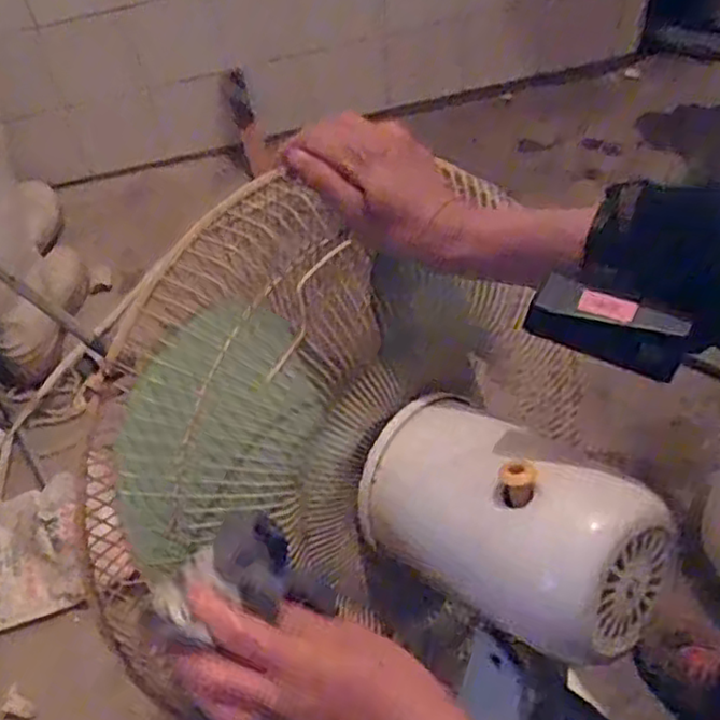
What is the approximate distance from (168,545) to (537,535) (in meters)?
0.20

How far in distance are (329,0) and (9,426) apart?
38.24 inches

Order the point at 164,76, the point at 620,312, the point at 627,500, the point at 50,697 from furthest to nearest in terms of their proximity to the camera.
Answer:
the point at 164,76
the point at 50,697
the point at 627,500
the point at 620,312

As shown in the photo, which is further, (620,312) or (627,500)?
(627,500)

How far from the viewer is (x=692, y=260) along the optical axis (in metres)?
0.38

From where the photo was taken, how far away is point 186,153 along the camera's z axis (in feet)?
4.55

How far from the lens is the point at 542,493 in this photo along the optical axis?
407 millimetres

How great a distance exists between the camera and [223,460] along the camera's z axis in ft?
1.55

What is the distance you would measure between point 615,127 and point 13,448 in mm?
1195

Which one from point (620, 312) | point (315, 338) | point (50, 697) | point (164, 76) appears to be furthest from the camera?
point (164, 76)

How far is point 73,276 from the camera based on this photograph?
45.84 inches

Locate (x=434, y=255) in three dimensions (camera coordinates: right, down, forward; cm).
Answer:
(3.9, -5.9, 42.3)

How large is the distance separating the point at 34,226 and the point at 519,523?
0.92m

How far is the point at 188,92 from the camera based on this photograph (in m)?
1.29

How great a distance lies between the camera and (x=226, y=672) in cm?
38.7

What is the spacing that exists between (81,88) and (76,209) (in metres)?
0.22

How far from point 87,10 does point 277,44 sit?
395 mm

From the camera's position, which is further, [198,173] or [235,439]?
[198,173]

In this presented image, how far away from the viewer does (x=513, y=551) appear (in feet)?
1.36

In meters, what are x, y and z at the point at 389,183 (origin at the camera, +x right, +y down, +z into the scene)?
(0.014, -0.097, 0.410)

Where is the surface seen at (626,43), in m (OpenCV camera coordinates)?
(0.476, -0.579, 1.427)

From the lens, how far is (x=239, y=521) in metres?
0.41

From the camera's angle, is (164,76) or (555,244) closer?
(555,244)
